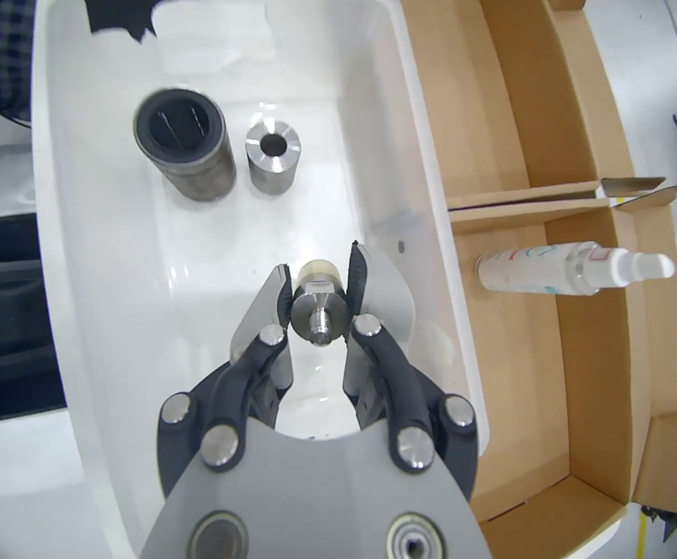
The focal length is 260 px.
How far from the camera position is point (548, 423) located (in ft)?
0.970

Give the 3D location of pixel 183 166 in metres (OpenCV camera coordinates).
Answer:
(-0.091, -0.066, 0.143)

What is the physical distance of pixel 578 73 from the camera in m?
0.347

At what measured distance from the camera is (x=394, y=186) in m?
0.184

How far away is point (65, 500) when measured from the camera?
1.186ft

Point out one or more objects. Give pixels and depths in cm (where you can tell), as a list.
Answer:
- bush (183,143): 16.7 cm
- small metal stud (317,309)

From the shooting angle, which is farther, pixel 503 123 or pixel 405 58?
pixel 503 123

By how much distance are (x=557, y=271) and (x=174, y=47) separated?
0.305m

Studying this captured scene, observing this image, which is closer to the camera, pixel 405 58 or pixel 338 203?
pixel 405 58

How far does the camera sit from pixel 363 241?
0.786 feet

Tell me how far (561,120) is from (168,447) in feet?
1.241

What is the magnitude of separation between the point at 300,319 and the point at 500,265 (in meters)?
0.213

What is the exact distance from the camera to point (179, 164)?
142mm

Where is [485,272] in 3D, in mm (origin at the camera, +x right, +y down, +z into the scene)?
(142, -7, 256)

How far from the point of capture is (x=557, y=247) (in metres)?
0.199

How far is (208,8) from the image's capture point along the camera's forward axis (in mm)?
128

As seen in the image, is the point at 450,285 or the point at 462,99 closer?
the point at 450,285

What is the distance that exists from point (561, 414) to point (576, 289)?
210 mm
